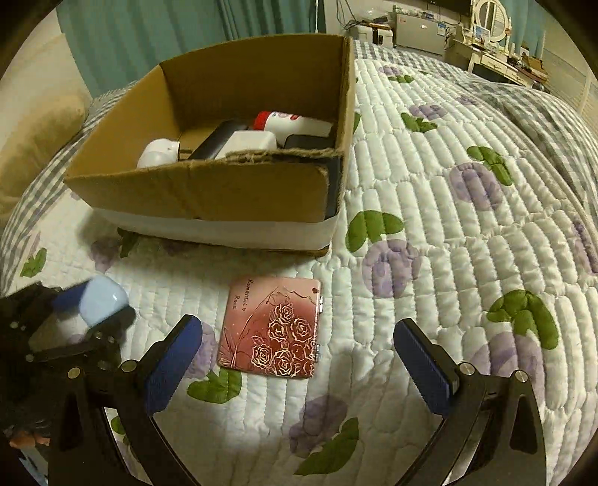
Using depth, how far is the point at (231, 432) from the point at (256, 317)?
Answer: Roughly 9.0 cm.
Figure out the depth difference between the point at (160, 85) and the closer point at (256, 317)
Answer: Roughly 3.3 cm.
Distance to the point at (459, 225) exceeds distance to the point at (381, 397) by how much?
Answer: Roughly 3.6 cm.
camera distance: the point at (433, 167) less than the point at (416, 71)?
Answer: Yes.
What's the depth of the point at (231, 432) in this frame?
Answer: Roughly 11.9 cm.
